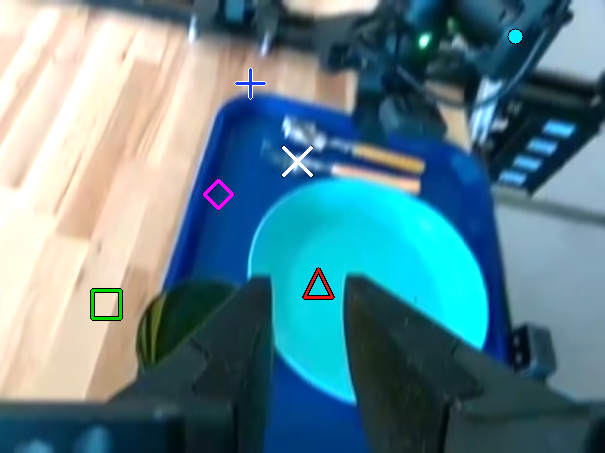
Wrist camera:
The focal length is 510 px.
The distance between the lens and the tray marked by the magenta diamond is 0.588 m.
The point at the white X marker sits 0.635 m from the camera.
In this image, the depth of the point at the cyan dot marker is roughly 0.392 m.
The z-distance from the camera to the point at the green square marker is 0.490 m.
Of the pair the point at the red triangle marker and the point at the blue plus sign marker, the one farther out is the point at the blue plus sign marker.
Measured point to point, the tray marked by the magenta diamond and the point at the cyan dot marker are 0.344 m apart.
